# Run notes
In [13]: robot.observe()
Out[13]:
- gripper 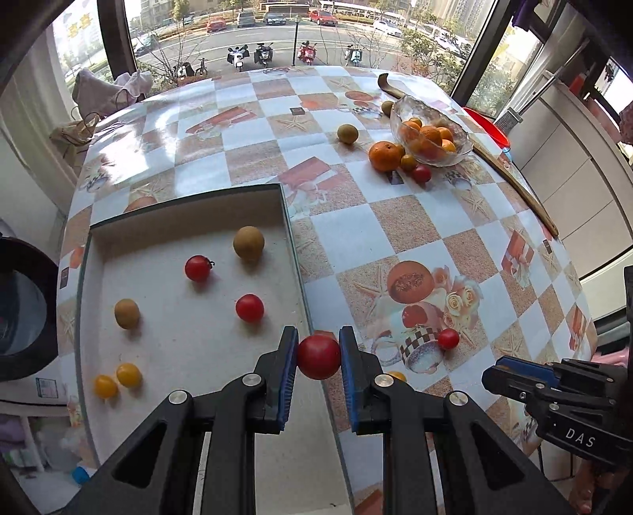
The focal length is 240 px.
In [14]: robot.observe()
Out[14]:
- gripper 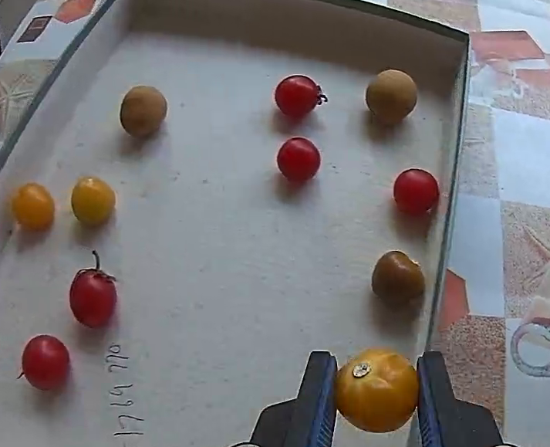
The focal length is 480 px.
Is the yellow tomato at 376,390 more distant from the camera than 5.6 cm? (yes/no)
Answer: Yes
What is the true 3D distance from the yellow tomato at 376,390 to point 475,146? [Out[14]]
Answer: ~17.9 cm
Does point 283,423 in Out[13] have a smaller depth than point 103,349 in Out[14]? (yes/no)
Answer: Yes
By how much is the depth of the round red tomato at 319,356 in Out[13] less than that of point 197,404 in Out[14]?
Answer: 7.7 cm
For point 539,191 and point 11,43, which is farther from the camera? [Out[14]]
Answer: Point 11,43
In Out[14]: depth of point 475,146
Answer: ~24.1 cm
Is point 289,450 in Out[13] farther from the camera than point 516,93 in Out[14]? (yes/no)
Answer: No
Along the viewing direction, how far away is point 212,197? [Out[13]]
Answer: ~19.7 cm
